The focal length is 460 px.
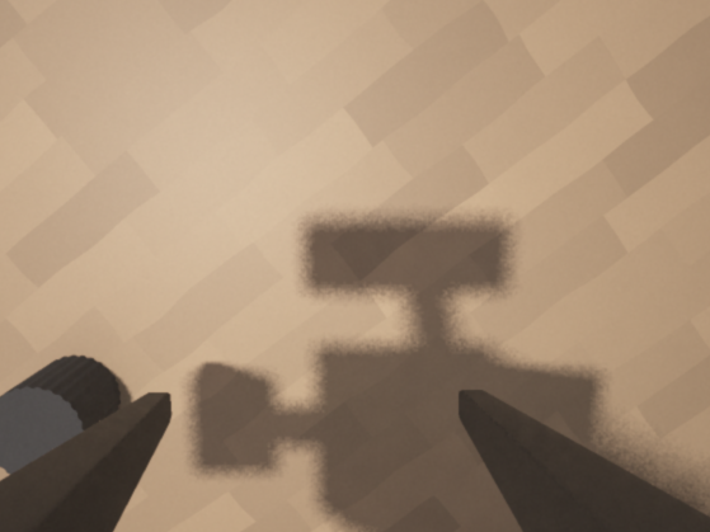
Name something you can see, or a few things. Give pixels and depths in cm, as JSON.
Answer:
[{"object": "cap", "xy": [48, 410], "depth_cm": 12.4}]

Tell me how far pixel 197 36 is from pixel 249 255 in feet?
0.23

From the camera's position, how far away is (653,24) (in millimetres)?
157

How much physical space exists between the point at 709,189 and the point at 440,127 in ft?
0.30

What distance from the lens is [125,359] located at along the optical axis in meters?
0.15

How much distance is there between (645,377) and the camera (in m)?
0.17

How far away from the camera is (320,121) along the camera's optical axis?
0.486ft

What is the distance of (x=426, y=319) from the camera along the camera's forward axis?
0.531ft

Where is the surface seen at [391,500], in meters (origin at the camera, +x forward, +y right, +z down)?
(0.170, 0.012, 0.085)

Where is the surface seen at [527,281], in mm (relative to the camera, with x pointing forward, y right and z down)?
(164, 57, 5)

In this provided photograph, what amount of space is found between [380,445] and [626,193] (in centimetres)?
11.8

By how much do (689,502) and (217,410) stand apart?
0.568ft

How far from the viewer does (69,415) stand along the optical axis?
12.5 centimetres

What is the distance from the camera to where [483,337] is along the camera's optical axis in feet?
0.54

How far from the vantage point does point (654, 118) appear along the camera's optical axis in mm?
161
